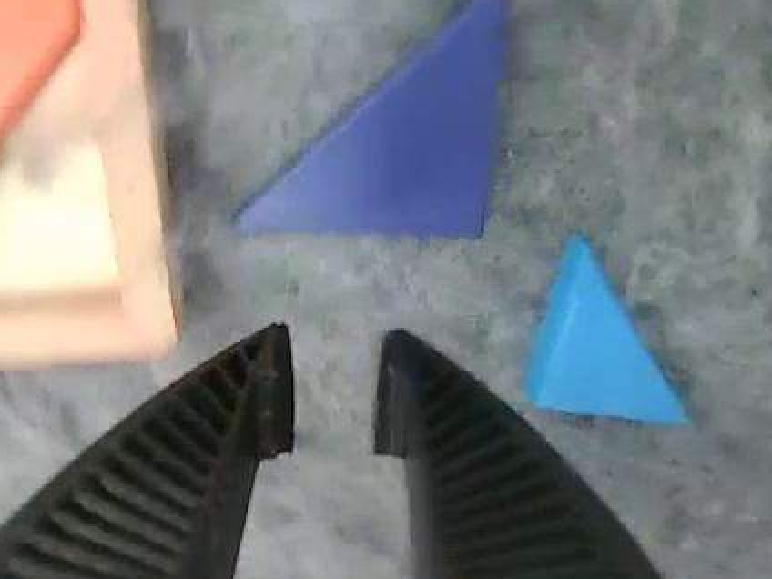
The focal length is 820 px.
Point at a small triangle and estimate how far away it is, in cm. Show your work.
Location: (590, 345)
Endpoints: (526, 388), (632, 327)
Size in the image = √((632 - 526)² + (388 - 327)²) = 122 px
Physical size ≈ 2.4 cm
Depth = focal length · physical size / size in the image = 820 · 2.4 / 122 = 16.1 cm
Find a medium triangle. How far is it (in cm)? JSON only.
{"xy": [403, 148], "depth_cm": 15.2}
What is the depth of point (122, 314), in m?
0.160
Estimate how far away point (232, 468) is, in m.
0.102
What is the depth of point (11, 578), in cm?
8.0
